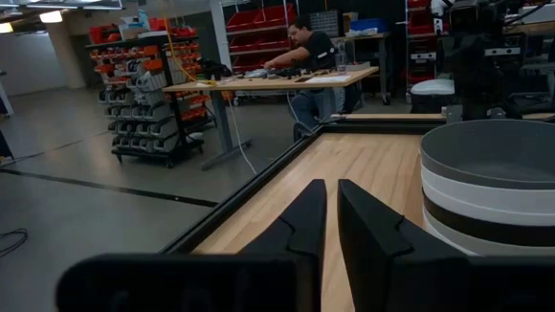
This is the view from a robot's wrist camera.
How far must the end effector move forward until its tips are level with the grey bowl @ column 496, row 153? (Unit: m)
Counting only the direction the gripper points, the grey bowl is ahead of the jaw tips by 0.237m.

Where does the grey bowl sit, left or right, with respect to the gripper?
From the hand's current position, the grey bowl is to the right.

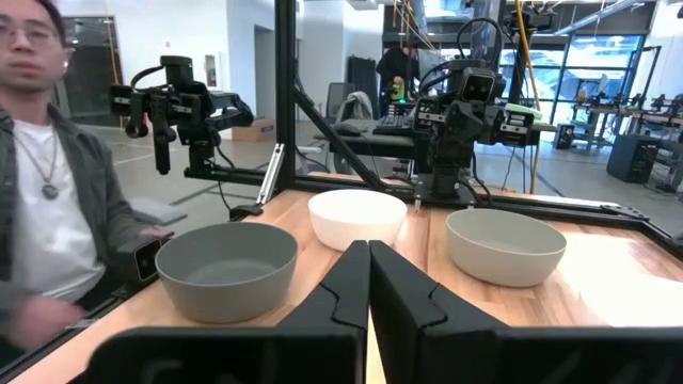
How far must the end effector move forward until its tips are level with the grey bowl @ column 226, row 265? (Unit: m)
Counting only the direction the gripper points, the grey bowl is ahead of the jaw tips by 0.305m.

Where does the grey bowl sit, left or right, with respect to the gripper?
From the hand's current position, the grey bowl is to the left.

